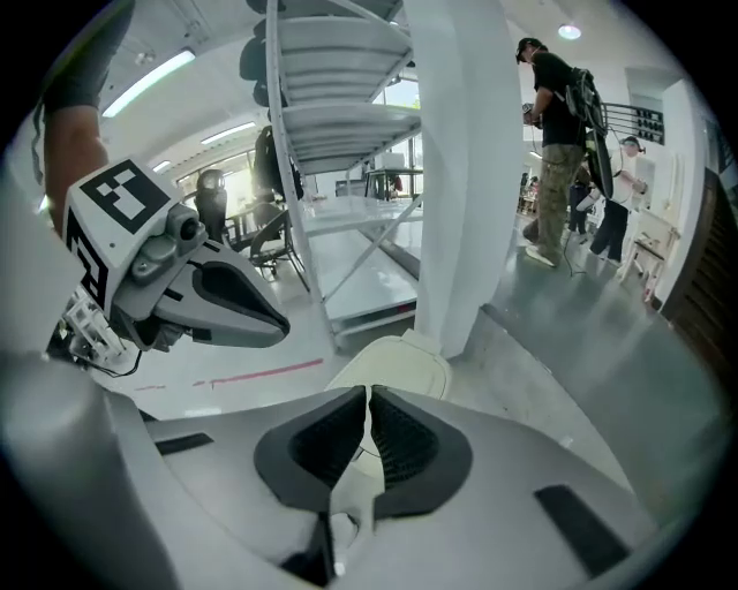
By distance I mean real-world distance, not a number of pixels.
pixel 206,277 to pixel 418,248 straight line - 1241 millimetres
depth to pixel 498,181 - 366 millimetres
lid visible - Yes
